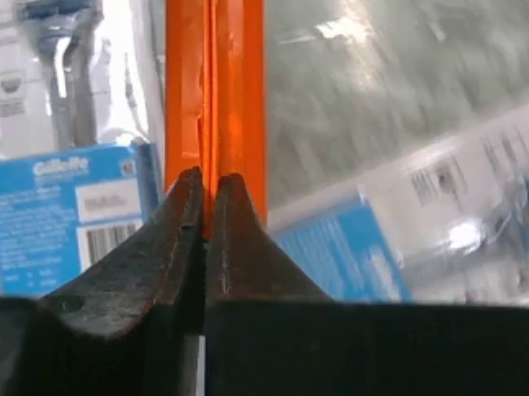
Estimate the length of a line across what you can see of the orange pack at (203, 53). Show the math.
True size ≈ 2.3 cm
Edge pixels: (165, 54), (262, 52)
Size in pixels = √((262 - 165)² + (54 - 52)²) = 97 px
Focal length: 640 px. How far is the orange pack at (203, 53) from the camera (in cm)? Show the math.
Depth = focal length × true size / size in pixels = 640 × 2.3 / 97 = 15.2 cm
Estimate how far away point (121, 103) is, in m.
0.347
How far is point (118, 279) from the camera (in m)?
0.085
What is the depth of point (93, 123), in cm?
34.6
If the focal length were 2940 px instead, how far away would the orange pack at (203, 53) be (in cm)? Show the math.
Depth = focal length × true size / size in pixels = 2940 × 2.3 / 97 = 69.7 cm
